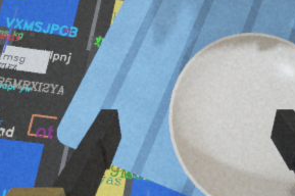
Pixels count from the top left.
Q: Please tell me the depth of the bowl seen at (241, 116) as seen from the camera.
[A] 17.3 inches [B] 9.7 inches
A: [B]
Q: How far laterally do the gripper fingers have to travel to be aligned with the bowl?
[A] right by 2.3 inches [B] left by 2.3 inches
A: [A]
